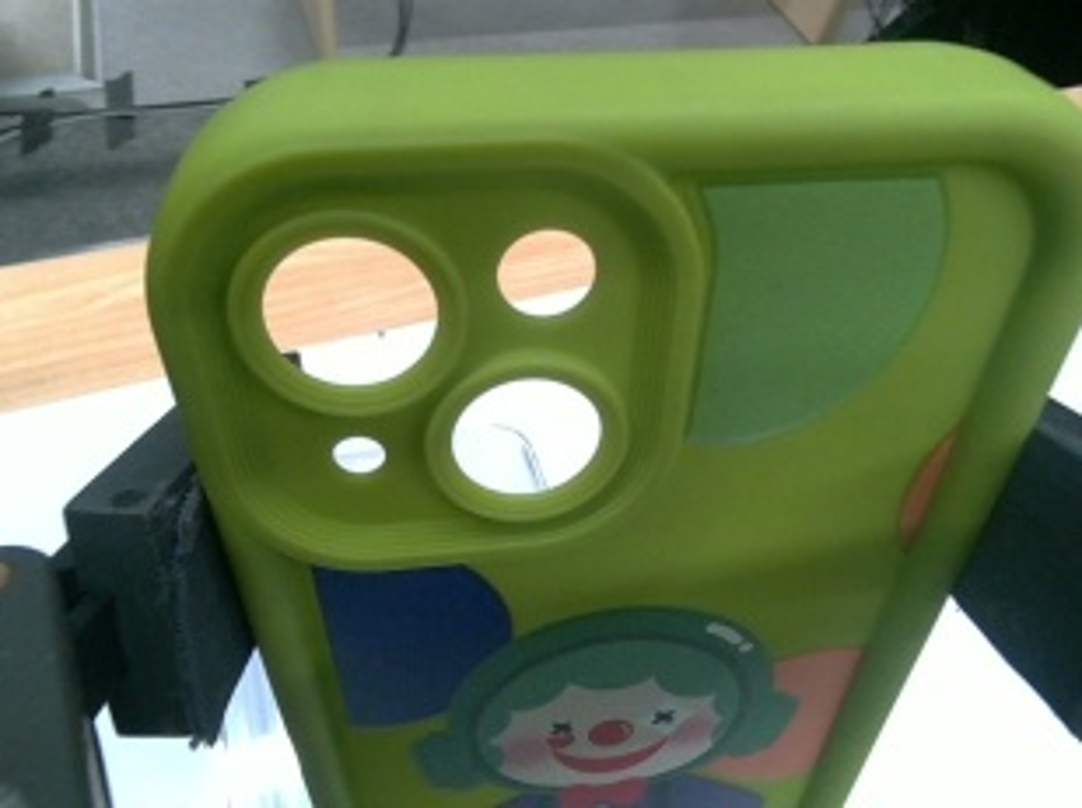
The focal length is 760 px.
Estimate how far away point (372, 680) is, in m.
0.084
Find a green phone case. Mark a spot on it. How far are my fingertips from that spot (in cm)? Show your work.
Where the fingertips would meet: pixel (589, 402), depth ≈ 11.2 cm
Green phone case: pixel (761, 491), depth ≈ 7.4 cm
Ahead = object depth - fingertip depth = 7.4 - 11.2 = -3.8 cm
Right of the fingertips ≈ 1.3 cm
Down from the fingertips ≈ 0.8 cm
Distance = √(ahead² + right² + down²) = √((-3.8)² + 1.3² + 0.8²) = 4.1 cm
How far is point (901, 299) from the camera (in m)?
0.064
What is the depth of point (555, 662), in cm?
8.4
